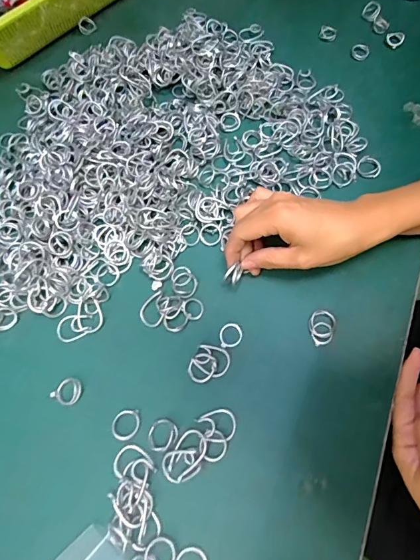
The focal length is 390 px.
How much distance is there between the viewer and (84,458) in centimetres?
33.6

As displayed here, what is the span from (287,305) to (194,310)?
81 millimetres

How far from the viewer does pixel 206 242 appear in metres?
0.372

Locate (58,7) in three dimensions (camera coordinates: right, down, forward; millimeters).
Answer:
(-192, -345, 466)

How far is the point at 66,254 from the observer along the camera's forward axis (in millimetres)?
381

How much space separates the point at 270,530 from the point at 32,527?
16.8 cm

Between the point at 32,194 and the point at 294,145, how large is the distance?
10.56 inches

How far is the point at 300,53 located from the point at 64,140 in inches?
11.55

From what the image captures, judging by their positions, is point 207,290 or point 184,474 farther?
point 207,290

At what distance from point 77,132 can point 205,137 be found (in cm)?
13.6

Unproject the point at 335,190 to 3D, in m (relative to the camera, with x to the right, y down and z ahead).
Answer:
(0.125, -0.090, 0.368)

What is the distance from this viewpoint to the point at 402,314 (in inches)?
12.83

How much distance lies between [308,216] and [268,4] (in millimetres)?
383

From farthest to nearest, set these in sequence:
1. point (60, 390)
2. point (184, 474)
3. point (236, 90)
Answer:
1. point (236, 90)
2. point (60, 390)
3. point (184, 474)

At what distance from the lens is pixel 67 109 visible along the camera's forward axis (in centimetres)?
43.3

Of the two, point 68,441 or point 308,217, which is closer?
point 308,217

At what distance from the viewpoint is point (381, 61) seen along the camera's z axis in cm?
41.0

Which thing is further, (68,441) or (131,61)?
(131,61)

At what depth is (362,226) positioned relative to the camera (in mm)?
289

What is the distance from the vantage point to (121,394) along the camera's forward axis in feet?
1.136

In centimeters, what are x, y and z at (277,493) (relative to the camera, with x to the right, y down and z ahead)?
(5.1, 15.2, 31.0)

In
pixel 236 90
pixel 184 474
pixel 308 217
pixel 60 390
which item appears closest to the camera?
pixel 308 217

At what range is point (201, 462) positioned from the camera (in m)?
0.317
